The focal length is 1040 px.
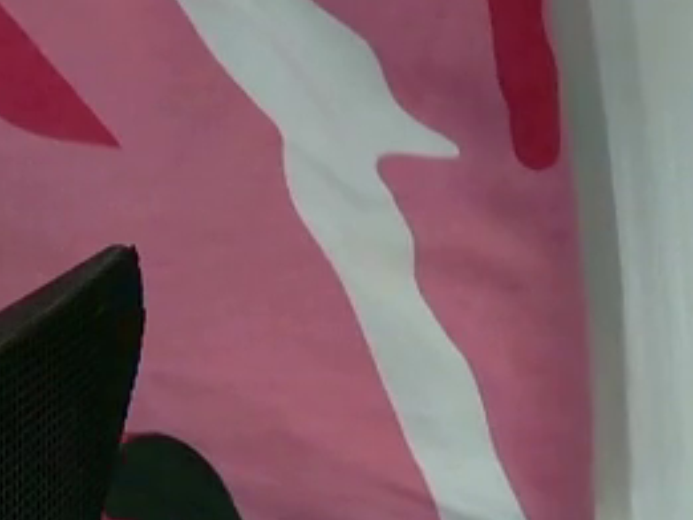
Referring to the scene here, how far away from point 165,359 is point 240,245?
0.118 feet

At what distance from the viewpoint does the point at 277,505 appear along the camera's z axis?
0.259 metres

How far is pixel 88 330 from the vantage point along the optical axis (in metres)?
0.132

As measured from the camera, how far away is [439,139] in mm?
228

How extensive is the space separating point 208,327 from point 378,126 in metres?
0.071

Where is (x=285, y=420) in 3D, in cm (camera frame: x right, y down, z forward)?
(-1.4, 3.8, 25.9)

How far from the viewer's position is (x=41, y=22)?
25.8 cm

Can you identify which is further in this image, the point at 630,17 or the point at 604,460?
the point at 604,460

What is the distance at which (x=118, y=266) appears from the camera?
0.471ft

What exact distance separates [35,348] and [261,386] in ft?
0.488

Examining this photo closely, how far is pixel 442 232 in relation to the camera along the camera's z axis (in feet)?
0.768

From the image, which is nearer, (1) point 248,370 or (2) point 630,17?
(2) point 630,17

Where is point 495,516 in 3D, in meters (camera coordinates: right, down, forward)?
(0.035, 0.059, 0.247)

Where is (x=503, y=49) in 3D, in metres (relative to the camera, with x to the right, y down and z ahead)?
(0.034, -0.046, 0.220)

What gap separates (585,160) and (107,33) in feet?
0.391

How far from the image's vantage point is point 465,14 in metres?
0.218

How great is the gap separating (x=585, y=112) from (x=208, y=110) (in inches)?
3.50

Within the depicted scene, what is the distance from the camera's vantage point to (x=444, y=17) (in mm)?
219

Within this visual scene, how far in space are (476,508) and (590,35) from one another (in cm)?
11.3

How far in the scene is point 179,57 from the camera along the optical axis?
246 millimetres
